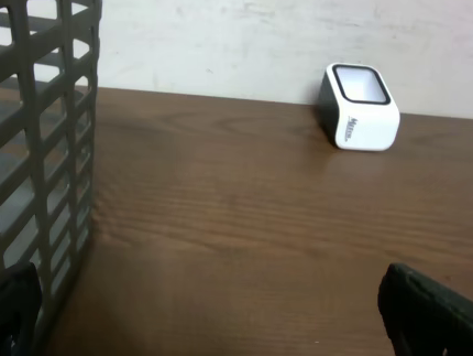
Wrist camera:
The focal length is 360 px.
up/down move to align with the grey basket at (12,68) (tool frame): 5 cm up.
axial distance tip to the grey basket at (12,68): 6 cm.
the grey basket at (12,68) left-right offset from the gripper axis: 7 cm left.
